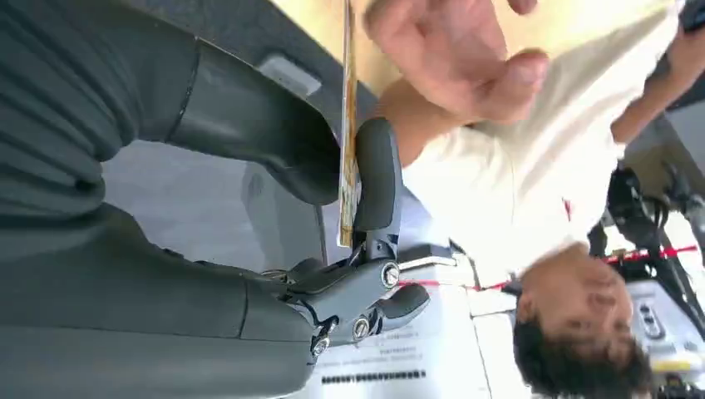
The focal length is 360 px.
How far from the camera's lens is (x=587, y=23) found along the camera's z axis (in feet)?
1.604

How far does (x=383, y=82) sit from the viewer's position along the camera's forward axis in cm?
52.6

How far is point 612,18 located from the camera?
0.488m

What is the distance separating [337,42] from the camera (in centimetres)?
44.5

